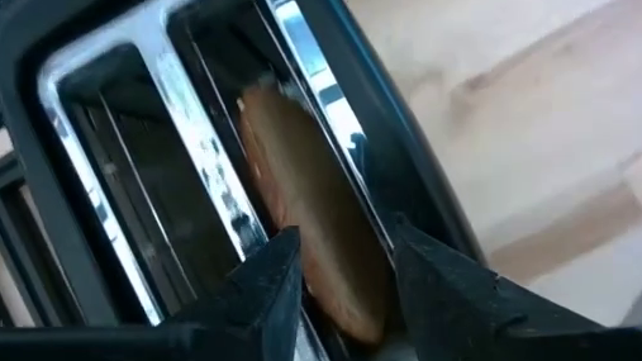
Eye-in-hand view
Camera-to-spot at x=275, y=295 range?
67 millimeters.
Which one is more in the foreground, the brown toast slice at x=313, y=215 or the spot at x=635, y=157?
The brown toast slice at x=313, y=215.
What's the range from the camera to the spot at x=125, y=118?
150 millimeters.
Which is farther out, the spot at x=170, y=98 or the spot at x=201, y=312?
The spot at x=170, y=98.
what depth is the spot at x=213, y=110 at
126 millimeters.
